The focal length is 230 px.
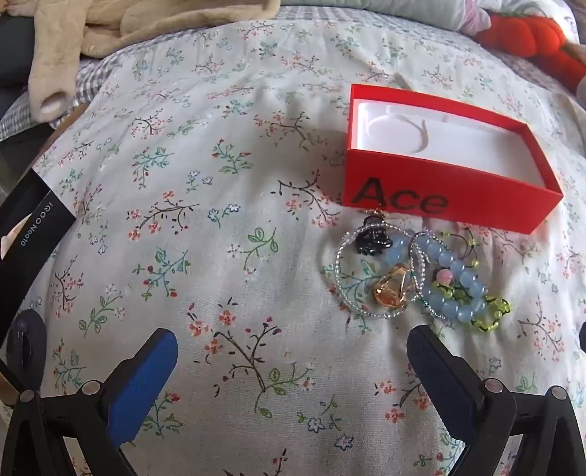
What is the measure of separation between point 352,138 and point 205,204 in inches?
4.64

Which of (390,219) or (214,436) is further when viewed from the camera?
(390,219)

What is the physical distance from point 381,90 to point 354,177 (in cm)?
9.5

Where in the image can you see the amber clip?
(392, 289)

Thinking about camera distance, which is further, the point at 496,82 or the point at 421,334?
the point at 496,82

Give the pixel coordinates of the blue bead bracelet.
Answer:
[454,278]

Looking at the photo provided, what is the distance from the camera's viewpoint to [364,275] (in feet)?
0.556

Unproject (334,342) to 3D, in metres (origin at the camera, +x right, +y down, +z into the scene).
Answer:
(0.024, 0.055, 0.148)

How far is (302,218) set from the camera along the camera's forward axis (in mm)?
190

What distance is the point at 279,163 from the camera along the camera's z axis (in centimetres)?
21.7

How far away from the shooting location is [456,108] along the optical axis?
0.184m

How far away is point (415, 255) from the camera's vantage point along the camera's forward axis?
0.177 m

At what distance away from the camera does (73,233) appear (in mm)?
197

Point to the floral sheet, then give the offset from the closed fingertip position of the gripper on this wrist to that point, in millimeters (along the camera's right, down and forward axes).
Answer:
(220, 220), offset (-53, -54, 59)

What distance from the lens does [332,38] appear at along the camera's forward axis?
13.41 inches

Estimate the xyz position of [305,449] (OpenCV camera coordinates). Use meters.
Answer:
(0.006, 0.106, 0.112)

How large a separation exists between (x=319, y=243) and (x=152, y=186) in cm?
15.5

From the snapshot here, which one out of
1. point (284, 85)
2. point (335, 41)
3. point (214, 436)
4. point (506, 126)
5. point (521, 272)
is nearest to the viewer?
point (214, 436)

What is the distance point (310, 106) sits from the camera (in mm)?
263

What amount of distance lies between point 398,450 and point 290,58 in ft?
1.596
